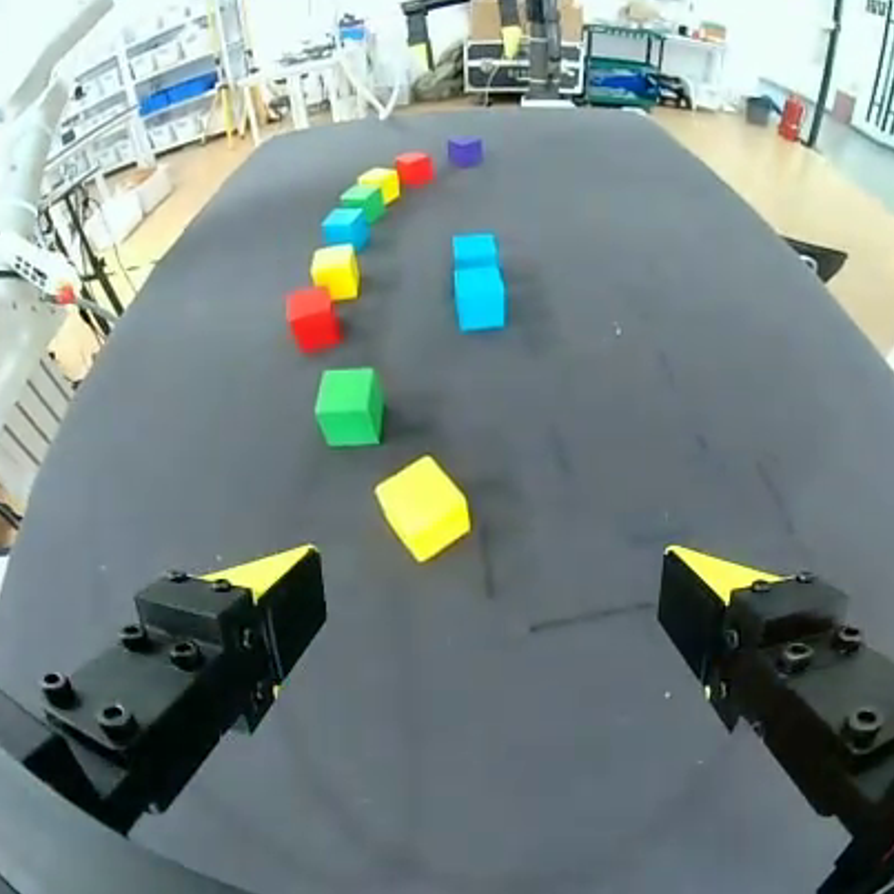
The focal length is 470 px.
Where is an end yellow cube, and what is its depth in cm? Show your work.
Pixel: (424, 506)
Edges: (394, 529), (459, 486)
Size in the image = √((459 − 394)² + (529 − 486)²) = 78 px
Actual size ≈ 3.3 cm
Depth = focal length × actual size ÷ size in the image = 470 × 3.3 ÷ 78 = 19.9 cm
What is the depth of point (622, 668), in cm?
17.0
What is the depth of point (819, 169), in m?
2.804
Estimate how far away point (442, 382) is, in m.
0.281
